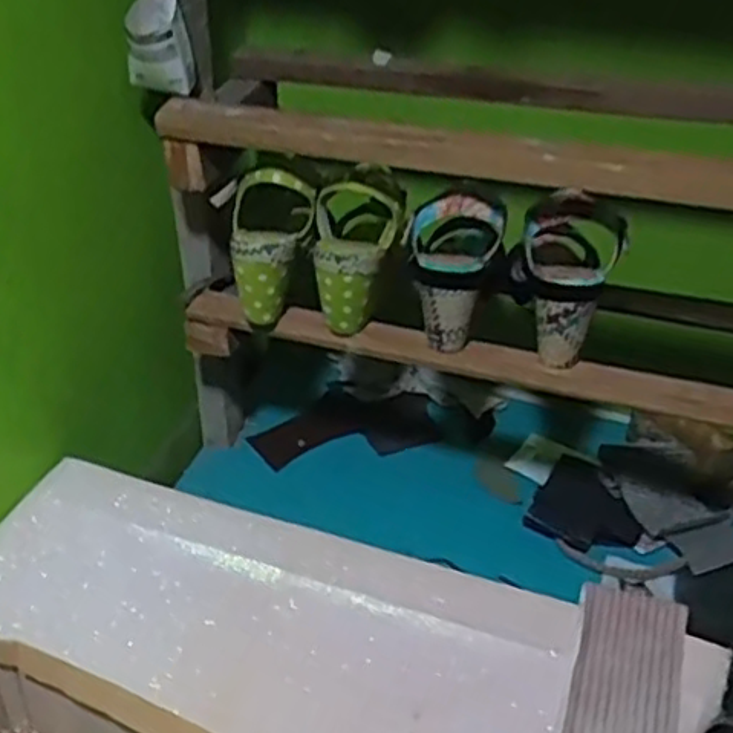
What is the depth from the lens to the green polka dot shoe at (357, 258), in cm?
81.6
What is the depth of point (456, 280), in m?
0.750
